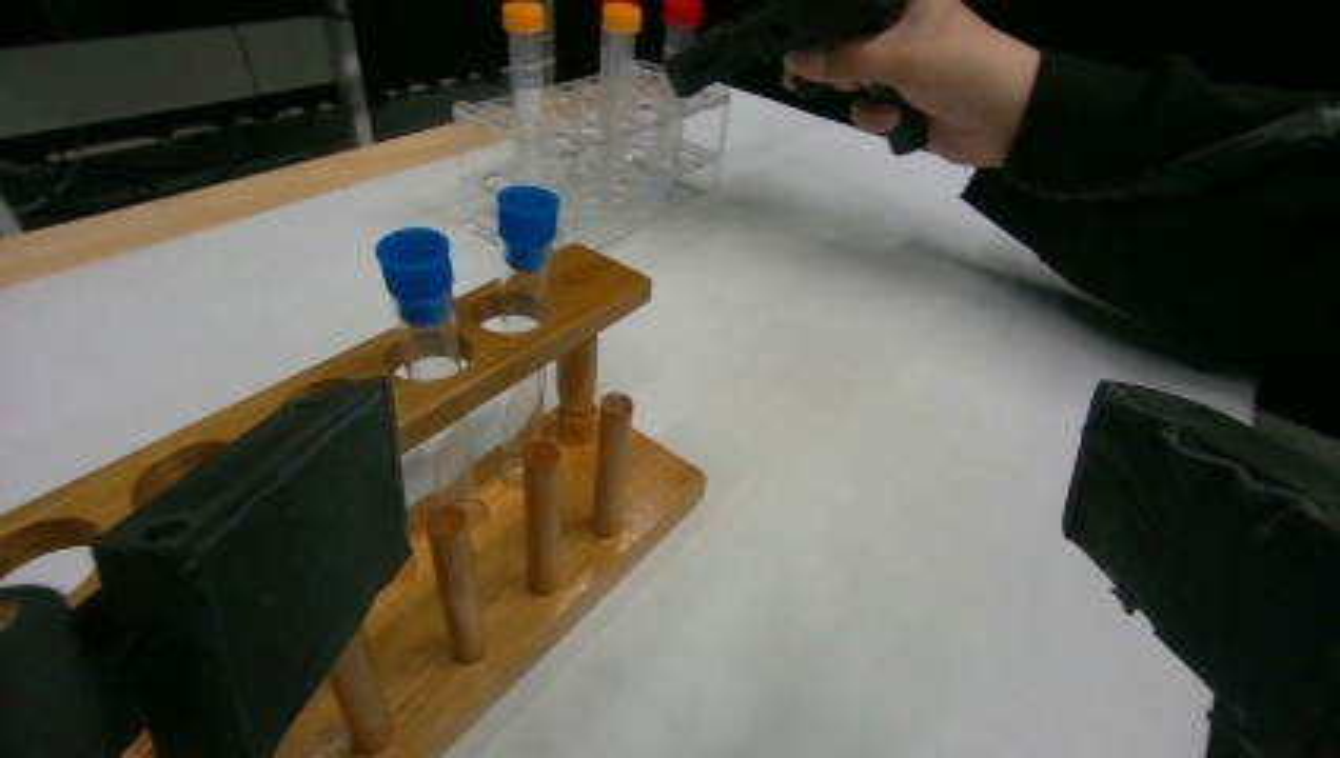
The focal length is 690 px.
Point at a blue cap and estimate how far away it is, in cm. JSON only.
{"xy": [412, 247], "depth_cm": 15.8}
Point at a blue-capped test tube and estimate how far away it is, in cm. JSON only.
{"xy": [529, 203], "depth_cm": 18.1}
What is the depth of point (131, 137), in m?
1.809
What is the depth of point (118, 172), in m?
1.708
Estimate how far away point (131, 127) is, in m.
1.800
